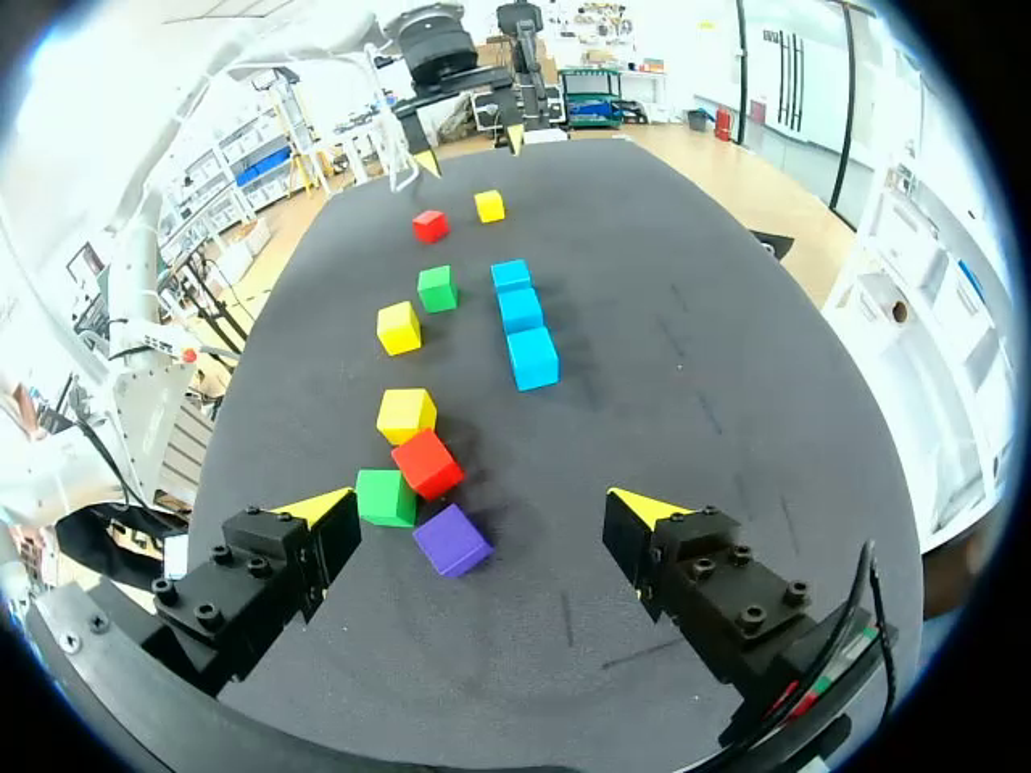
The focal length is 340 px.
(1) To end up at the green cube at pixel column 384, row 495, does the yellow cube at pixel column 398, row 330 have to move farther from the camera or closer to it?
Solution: Closer
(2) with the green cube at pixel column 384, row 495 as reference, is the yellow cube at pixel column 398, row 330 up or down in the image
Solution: Up
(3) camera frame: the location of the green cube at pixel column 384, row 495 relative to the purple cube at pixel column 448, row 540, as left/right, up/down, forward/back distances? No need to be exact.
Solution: 41 millimeters left; 16 millimeters up; 21 millimeters forward
